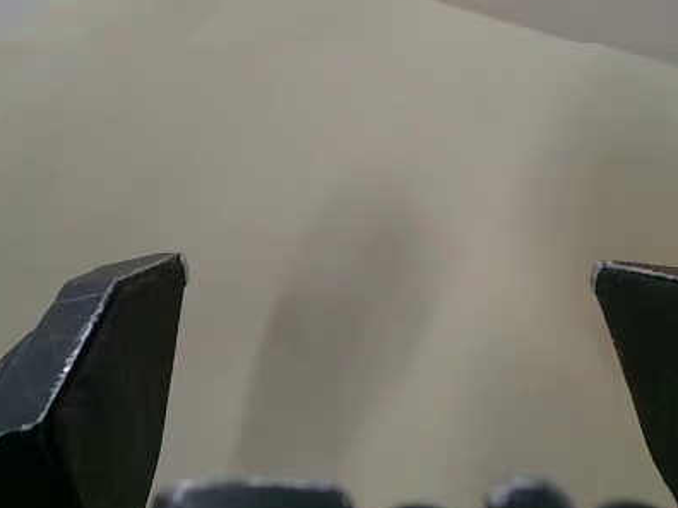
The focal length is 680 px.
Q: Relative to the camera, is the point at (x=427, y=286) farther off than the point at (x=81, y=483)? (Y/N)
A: Y
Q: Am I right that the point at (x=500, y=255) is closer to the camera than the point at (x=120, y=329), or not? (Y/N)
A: N
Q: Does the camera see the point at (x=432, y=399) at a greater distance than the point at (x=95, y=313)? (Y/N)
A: Y
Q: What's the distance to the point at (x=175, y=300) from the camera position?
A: 98 mm
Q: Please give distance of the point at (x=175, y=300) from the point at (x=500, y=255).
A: 68 mm
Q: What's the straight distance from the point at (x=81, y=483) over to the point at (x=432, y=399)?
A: 71 mm
